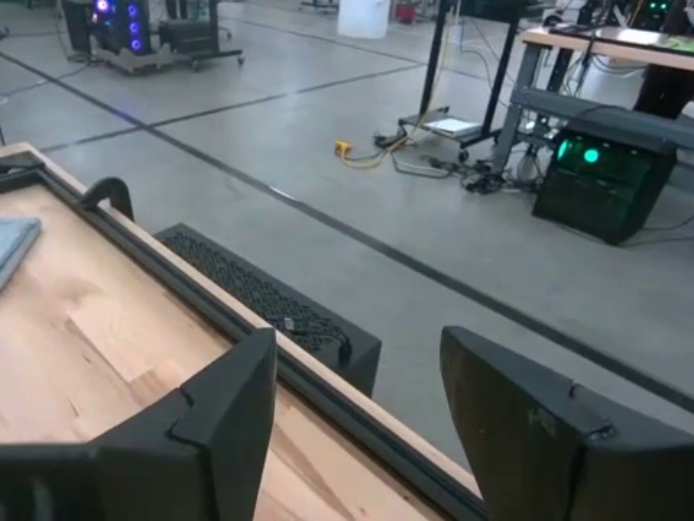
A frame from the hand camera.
Operator: Range to the spot at pixel (620, 119) in cm? A rough figure will do. Don't use digits.
Robot: two hundred thirty-seven centimetres
Operator: Out of the spot at pixel (340, 300) and the spot at pixel (107, 44), which is closer in?
Robot: the spot at pixel (340, 300)
Operator: please estimate depth for the spot at pixel (636, 38)
I need it in cm. A rough figure will do. Don't use digits.
Robot: two hundred forty centimetres
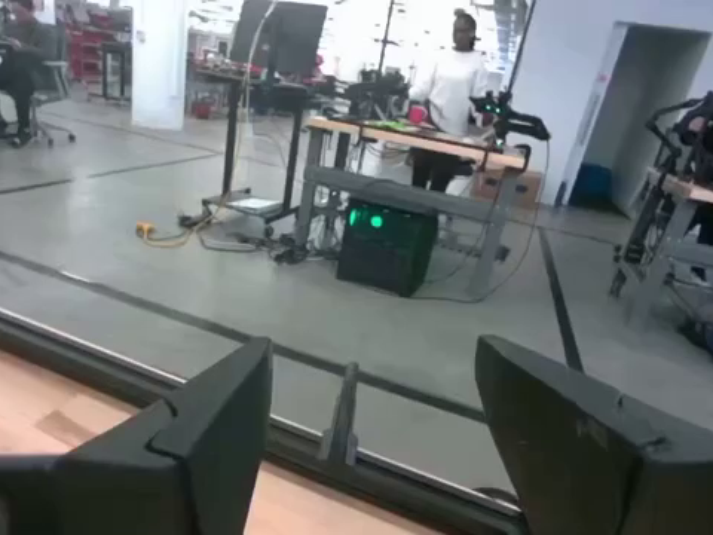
Operator: Range to the spot at pixel (636, 80) in cm? A rough figure will do. Don't use digits.
Robot: five hundred ninety-three centimetres
Operator: Out of the spot at pixel (453, 140) and the spot at pixel (118, 182), which is closer in?
Robot: the spot at pixel (453, 140)
Operator: please estimate depth for the spot at pixel (407, 259)
I need it in cm. A rough figure will do. Don't use digits.
Robot: two hundred seventy-four centimetres
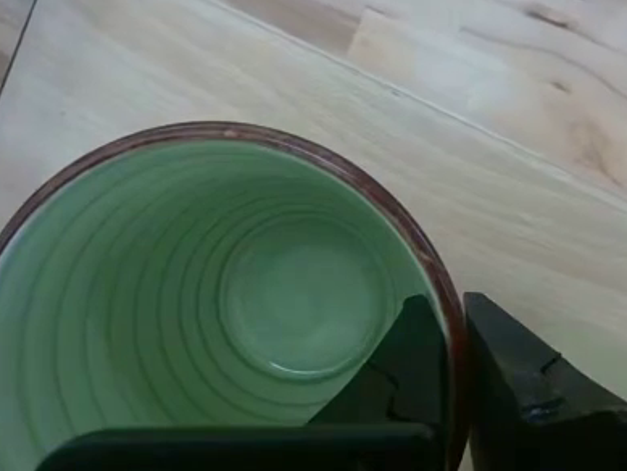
Operator: Range to the spot at pixel (576, 107) in cm? A rough figure will do. Don't use digits.
Robot: thirty-two centimetres
Operator: Out of the spot at pixel (131, 41) and the spot at pixel (566, 341), which is closer in?
Robot: the spot at pixel (566, 341)
Operator: please estimate depth for the spot at pixel (526, 362)
I need it in cm. A rough figure will do. Don't use digits.
Robot: seven centimetres
